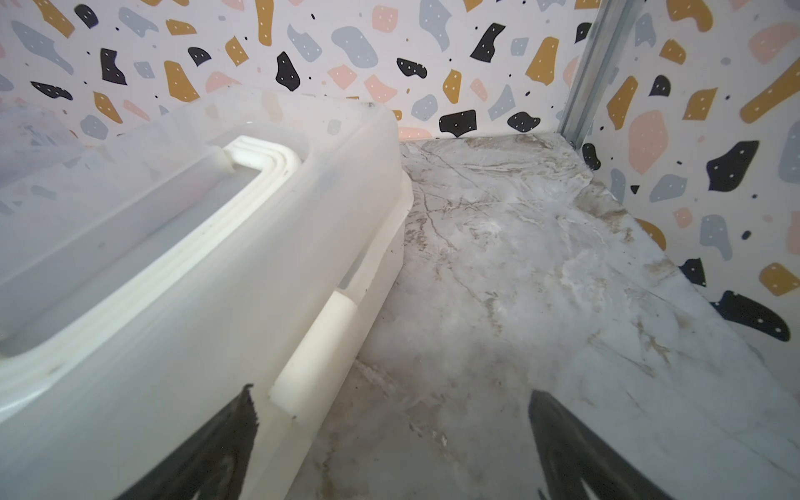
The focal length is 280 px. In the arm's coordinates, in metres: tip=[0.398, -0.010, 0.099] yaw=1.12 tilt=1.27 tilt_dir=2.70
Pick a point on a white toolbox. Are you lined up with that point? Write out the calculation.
White toolbox: at (173, 259)
Going straight down, the gripper lands at: (401, 468)
Gap right in the picture ≈ -0.081 m
Gap up in the picture ≈ 0.037 m
Picture right, in the arm's axes = (cos(yaw), sin(yaw)) = (cos(1.12), sin(1.12)) = (0.436, 0.900)
Picture up, in the arm's axes = (-sin(yaw), cos(yaw)) = (-0.900, 0.436)
Move = gap right × picture right + gap up × picture up = -0.081 × (0.436, 0.900) + 0.037 × (-0.900, 0.436) = (-0.069, -0.057) m
Goal = tip + move = (0.398, -0.010) + (-0.069, -0.057) = (0.329, -0.067) m
Length of the move = √((-0.069)² + (-0.057)²) = 0.089 m
Lined up (within 0.02 m)? 0.089 ≥ 0.02, so no
